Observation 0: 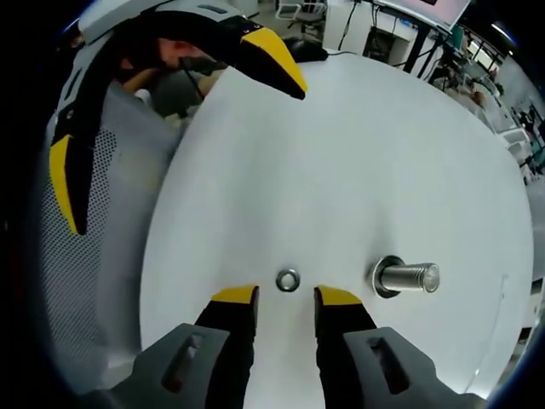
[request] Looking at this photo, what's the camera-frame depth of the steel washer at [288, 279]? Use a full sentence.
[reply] The camera sees the steel washer at [288, 279] at a depth of 0.134 meters.
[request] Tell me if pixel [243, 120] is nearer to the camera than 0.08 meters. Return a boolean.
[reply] false
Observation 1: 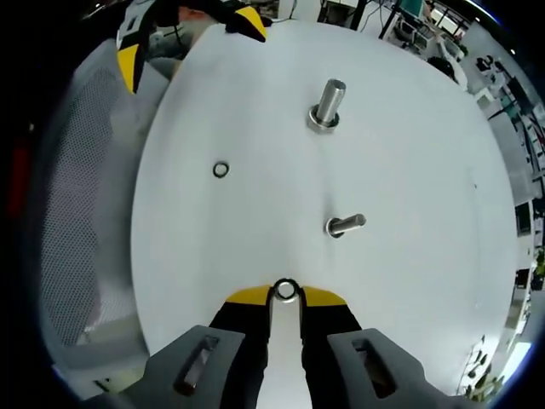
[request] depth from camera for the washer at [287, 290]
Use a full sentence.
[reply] In this image, the depth of the washer at [287, 290] is roughly 0.127 meters.
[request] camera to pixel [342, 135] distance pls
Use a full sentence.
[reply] Relative to the camera, pixel [342, 135] sits at a depth of 0.191 meters.
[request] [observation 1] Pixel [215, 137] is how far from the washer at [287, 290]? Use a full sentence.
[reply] The direct distance between the washer at [287, 290] and pixel [215, 137] works out to 0.171 meters.
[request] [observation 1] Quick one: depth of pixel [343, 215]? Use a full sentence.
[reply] Pixel [343, 215] is at a depth of 0.171 meters.
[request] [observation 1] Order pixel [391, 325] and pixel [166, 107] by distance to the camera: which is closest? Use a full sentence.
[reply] Comparing pixel [391, 325] with pixel [166, 107], the nearer to the camera is pixel [391, 325].
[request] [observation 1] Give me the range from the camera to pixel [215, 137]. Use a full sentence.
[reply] The range from the camera to pixel [215, 137] is 0.183 meters.
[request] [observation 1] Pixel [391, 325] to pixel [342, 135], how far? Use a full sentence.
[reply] The 3D distance between pixel [391, 325] and pixel [342, 135] comes to 0.233 meters.
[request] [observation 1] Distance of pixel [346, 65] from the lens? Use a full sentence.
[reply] Pixel [346, 65] lies at roughly 0.228 meters from the camera.
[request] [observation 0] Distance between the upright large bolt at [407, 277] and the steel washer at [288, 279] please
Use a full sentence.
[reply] The real-world distance between the upright large bolt at [407, 277] and the steel washer at [288, 279] is approximately 0.088 meters.
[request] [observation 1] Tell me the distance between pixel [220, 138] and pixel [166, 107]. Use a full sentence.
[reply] The direct distance between pixel [220, 138] and pixel [166, 107] works out to 0.117 meters.
